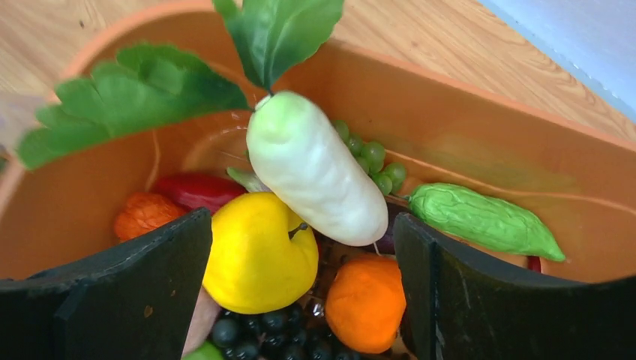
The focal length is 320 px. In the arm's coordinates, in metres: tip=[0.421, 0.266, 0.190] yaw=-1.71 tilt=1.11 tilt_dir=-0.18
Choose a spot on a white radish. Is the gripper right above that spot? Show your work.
White radish: pixel (315, 176)
Spot straight below the gripper: (298, 227)
Error right in the picture ≈ 0.008 m
Error up in the picture ≈ 0.022 m
Picture right, in the arm's axes = (cos(yaw), sin(yaw)) = (cos(-1.71), sin(-1.71)) = (-0.139, -0.990)
Picture up, in the arm's axes = (-sin(yaw), cos(yaw)) = (0.990, -0.139)
Move = error right × picture right + error up × picture up = 0.008 × (-0.139, -0.990) + 0.022 × (0.990, -0.139) = (0.021, -0.011) m
New position = tip + move = (0.421, 0.266) + (0.021, -0.011) = (0.442, 0.255) m
Distance to move = √(0.021² + (-0.011)²) = 0.024 m
Lined up (within 0.02 m)? 0.024 ≥ 0.02, so no
